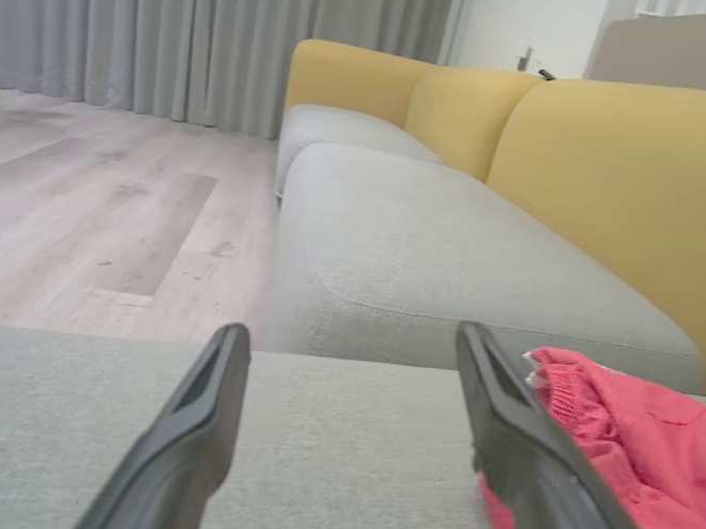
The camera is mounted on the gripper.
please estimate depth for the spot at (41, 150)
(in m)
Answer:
2.08 metres.
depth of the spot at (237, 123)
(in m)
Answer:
3.48 metres.
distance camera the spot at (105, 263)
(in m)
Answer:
1.27 metres.
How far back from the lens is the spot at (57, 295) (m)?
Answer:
1.08 metres.
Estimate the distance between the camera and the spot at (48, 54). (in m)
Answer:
3.18 metres.
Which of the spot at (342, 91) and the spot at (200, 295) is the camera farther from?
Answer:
The spot at (342, 91).
